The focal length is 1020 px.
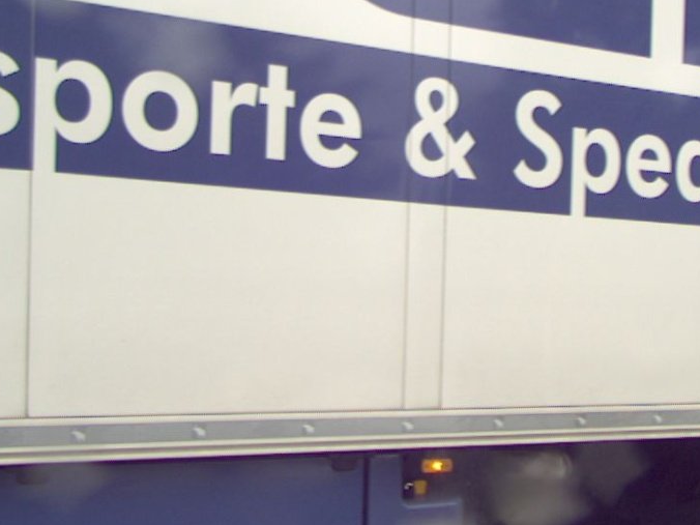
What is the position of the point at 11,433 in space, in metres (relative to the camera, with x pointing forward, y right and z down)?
(2.49, -0.83, 0.41)

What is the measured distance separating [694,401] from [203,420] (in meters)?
1.76

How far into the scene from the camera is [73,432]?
2582mm

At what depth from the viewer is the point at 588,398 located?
3.29 meters

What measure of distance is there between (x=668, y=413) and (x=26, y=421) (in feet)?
6.91

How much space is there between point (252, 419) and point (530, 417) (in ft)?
3.05

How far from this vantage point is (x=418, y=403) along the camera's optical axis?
3015 mm

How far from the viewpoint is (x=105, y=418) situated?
2.59 m

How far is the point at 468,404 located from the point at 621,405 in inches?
23.7

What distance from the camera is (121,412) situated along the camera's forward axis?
2.63m

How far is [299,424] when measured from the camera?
2854 mm

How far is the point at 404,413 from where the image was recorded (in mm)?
2982

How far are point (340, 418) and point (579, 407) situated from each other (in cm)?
86

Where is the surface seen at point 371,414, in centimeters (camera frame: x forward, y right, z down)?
(294, 6, 43)

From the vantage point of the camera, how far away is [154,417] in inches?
105

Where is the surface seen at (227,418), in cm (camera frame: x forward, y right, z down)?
(275, -33, 41)

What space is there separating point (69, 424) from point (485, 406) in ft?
4.11

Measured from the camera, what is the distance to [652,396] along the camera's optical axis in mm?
3401
